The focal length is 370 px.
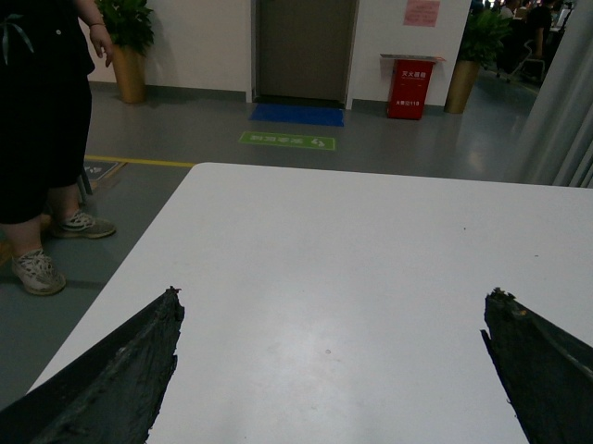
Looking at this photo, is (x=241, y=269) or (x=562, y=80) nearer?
(x=241, y=269)

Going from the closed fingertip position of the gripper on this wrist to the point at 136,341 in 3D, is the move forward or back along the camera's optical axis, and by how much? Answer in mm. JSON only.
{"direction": "back", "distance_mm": 25}

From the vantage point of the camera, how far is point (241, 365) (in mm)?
328

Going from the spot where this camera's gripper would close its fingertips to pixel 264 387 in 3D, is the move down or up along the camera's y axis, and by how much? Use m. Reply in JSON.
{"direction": "down", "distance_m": 0.113}

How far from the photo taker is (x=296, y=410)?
293mm

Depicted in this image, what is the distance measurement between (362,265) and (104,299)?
303 mm

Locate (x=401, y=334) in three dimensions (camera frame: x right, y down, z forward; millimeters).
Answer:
(105, 107, 369)

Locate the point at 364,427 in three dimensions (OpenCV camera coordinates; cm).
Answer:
(5.2, 15.4, 28.2)

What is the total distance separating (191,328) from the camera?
14.40 inches

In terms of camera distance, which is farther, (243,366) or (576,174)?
(576,174)

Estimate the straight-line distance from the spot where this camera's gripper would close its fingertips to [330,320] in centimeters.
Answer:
29.3

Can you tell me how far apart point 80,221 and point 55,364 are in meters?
1.383

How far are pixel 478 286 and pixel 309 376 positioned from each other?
25.2 cm

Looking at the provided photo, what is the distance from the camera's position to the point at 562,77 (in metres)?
1.052

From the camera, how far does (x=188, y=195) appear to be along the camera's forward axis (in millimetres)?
624

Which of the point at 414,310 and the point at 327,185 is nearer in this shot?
the point at 414,310

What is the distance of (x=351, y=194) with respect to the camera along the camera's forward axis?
25.52 inches

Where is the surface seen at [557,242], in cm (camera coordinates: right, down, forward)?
(38.8, 2.3, 54.4)

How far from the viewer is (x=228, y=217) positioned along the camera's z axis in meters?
0.566

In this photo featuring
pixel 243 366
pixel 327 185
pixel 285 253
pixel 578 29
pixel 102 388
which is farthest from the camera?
pixel 578 29

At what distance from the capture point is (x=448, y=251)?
20.14 inches

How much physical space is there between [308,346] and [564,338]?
0.289 metres

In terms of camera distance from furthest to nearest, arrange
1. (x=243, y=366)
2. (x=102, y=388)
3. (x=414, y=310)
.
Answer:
(x=414, y=310)
(x=243, y=366)
(x=102, y=388)

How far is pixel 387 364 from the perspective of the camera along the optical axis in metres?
0.335

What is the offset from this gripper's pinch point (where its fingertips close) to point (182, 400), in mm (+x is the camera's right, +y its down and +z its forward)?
(-101, 118, 194)

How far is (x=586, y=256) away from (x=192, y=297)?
0.535m

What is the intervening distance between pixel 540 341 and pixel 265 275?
38.0 centimetres
